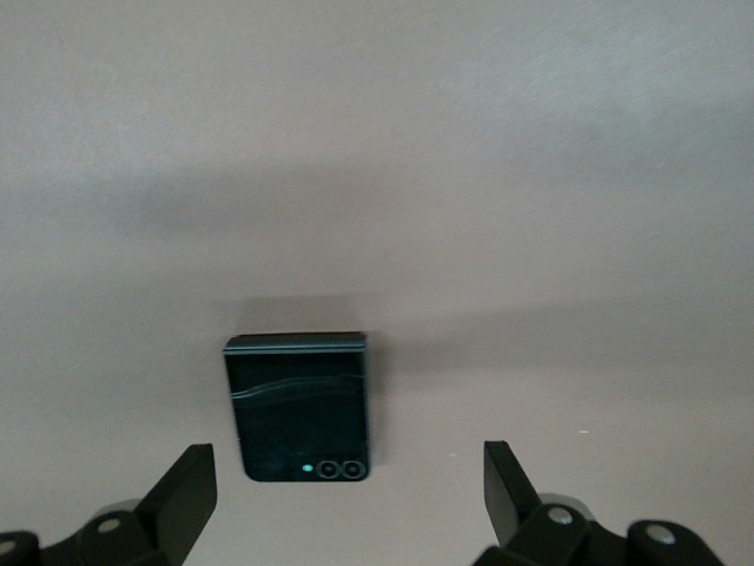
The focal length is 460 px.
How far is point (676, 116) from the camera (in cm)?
20.2
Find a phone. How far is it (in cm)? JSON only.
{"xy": [297, 407], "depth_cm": 23.2}
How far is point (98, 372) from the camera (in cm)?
24.7
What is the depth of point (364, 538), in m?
0.28
